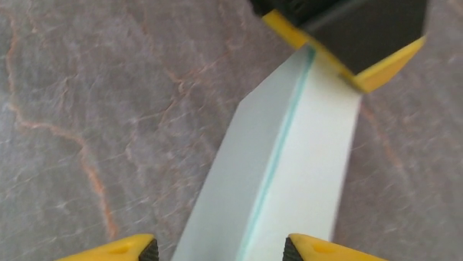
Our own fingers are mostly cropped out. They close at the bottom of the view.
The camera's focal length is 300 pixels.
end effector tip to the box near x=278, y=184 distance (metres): 0.05
